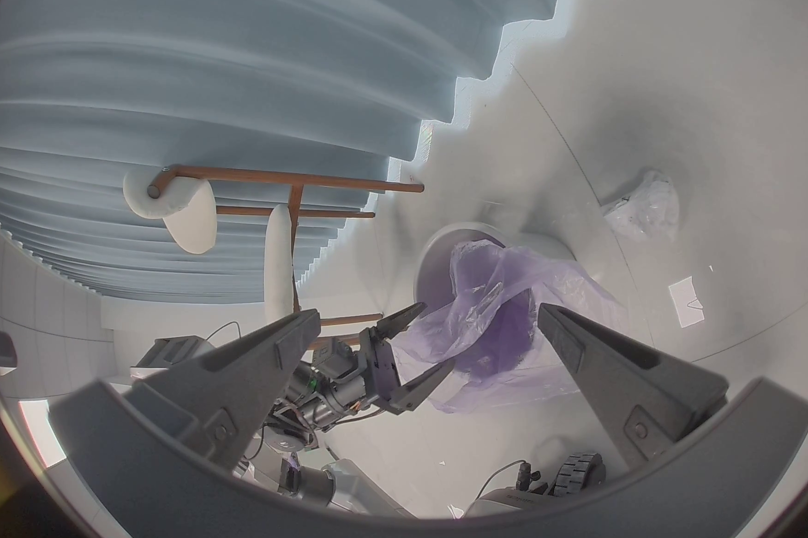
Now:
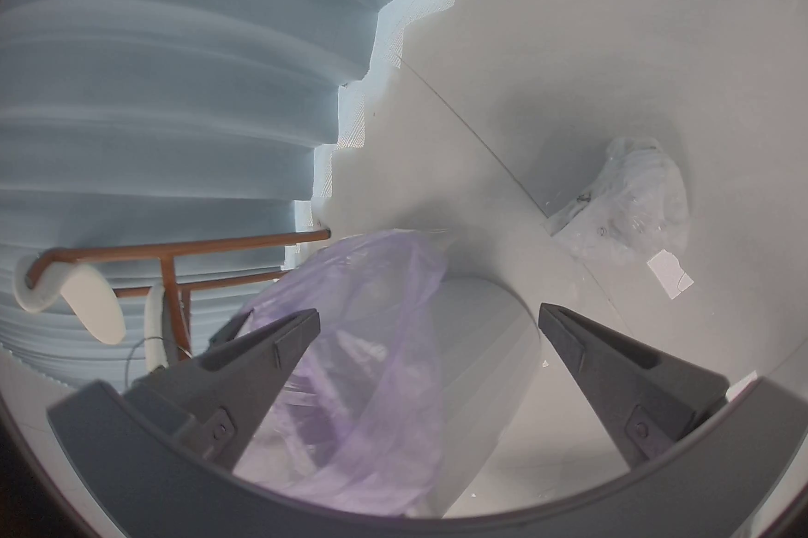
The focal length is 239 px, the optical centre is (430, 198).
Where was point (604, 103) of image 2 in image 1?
[649, 148]
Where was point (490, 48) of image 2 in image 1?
[587, 88]
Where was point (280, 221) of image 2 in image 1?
[376, 171]
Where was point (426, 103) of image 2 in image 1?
[533, 111]
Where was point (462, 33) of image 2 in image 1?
[569, 68]
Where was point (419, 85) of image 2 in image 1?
[528, 96]
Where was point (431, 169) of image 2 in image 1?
[528, 159]
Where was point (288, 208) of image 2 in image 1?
[383, 161]
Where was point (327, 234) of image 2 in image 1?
[420, 188]
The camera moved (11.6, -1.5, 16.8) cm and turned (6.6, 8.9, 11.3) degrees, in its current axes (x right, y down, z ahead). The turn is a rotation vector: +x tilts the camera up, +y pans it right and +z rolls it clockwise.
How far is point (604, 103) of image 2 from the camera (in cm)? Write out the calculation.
Same point in image 1: (649, 148)
Lens distortion: too large to triangulate
Estimated depth ≈ 19.2 cm
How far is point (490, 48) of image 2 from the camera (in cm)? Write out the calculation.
Same point in image 1: (587, 88)
Lens distortion: too large to triangulate
Estimated depth ≈ 28.0 cm
